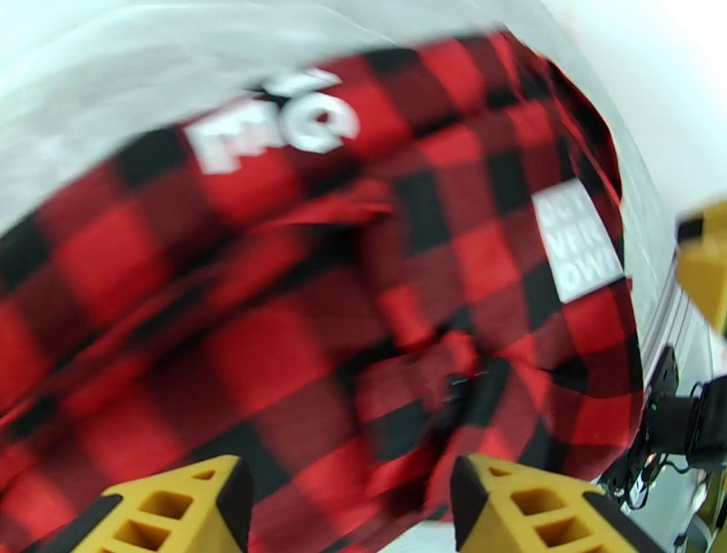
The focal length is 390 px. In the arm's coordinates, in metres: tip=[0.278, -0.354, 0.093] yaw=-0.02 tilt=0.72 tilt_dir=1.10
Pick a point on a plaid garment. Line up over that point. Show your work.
Plaid garment: pixel (291, 312)
Going straight down, the gripper lands at: (300, 422)
Error right in the image ≈ -0.005 m
Error up in the image ≈ 0.047 m
Image right, in the arm's axes = (cos(yaw), sin(yaw)) = (cos(-0.02), sin(-0.02)) = (1.000, -0.020)
Image up, in the arm's axes = (-sin(yaw), cos(yaw)) = (0.020, 1.000)
Move = error right × image right + error up × image up = -0.005 × (1.000, -0.020) + 0.047 × (0.020, 1.000) = (-0.004, 0.047) m
New position = tip + move = (0.278, -0.354) + (-0.004, 0.047) = (0.274, -0.307) m
Distance to move = √((-0.004)² + 0.047²) = 0.047 m
Lined up before moving (within 0.02 m)? 0.047 ≥ 0.02, so no
